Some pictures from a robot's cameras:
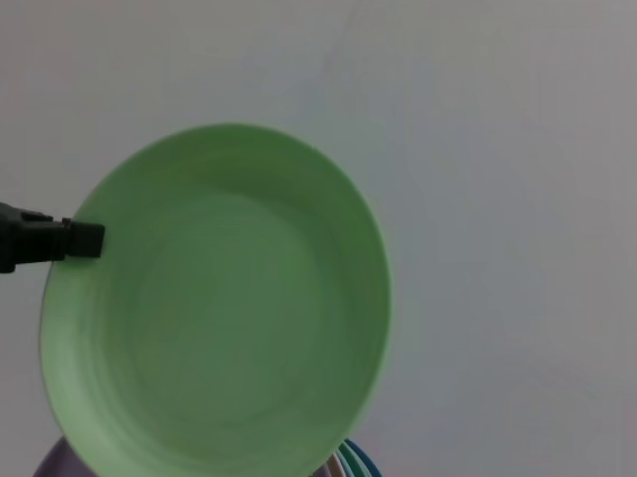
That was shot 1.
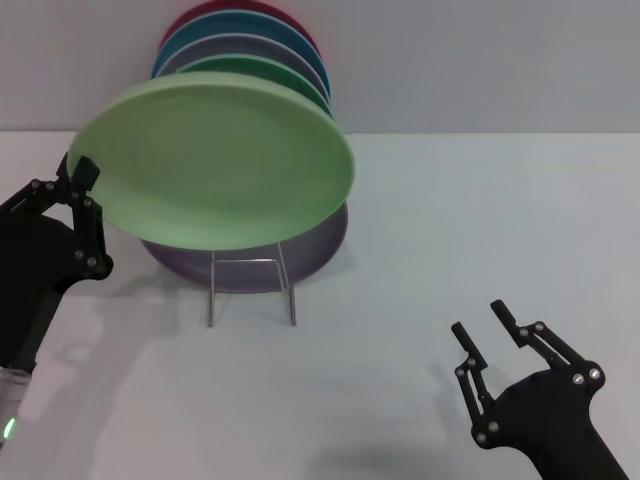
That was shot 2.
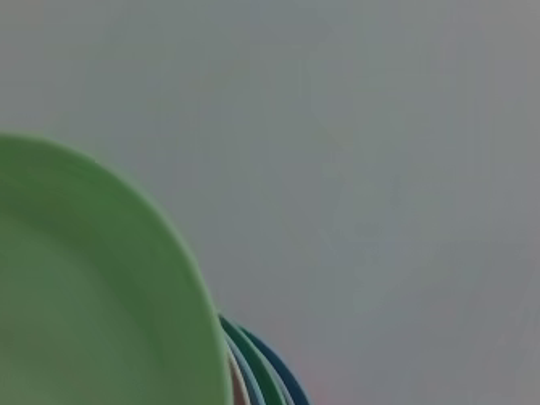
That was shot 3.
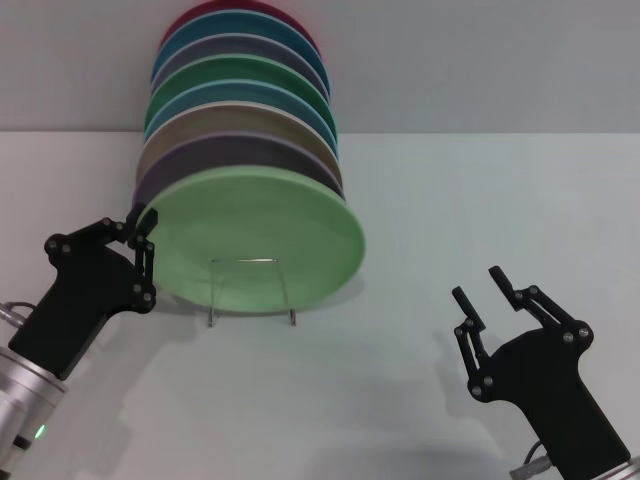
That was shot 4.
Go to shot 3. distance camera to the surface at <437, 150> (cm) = 58.3
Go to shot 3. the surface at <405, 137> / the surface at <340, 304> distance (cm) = 10.7
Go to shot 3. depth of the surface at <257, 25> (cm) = 63.5
